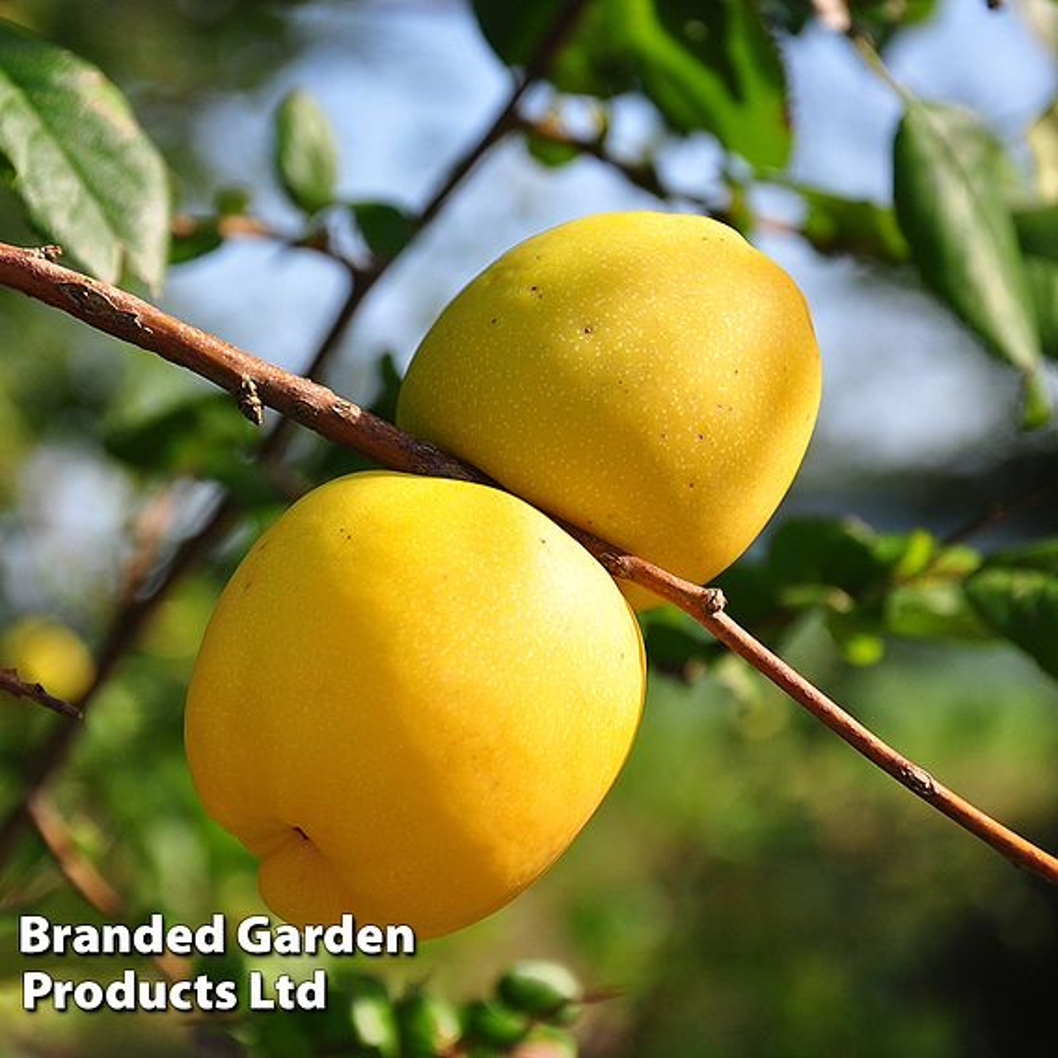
Q1. will need to grip the ripe yellow fruit @ (x=410, y=699), how wide is it
A1. around 48 millimeters

Q2. Depth estimate for the ripe yellow fruit @ (x=410, y=699), please.
A2. around 214 millimeters

Q3. camera to the green leaf @ (x=965, y=231) distance pls
A3. around 277 millimeters

